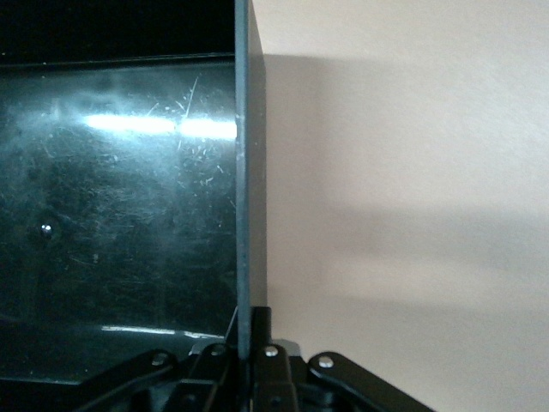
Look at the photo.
1. What distance separates the wall at <244, 172> from the camera, in inches? Number only.
4.2
2. What's the camera depth reading for point <304, 266>, in inches? Number only.
8.3
3. How much distance separates the camera from point <419, 51>, in inches? Number only.
7.2
4. How far away does point <286, 336> sit from the point where this was shot, in inches? Number only.
8.7
5. Report the depth value at point <358, 99>. Report lengths in inches. Number only.
7.5
6. Tell me the distance from the camera to point <64, 152>. Report lengths in inches. Number only.
8.4
7. Depth of point <51, 92> from the viewer, in inches? Number only.
8.2
8. What is the distance between the camera and point <177, 162>, in inches? Number only.
8.1
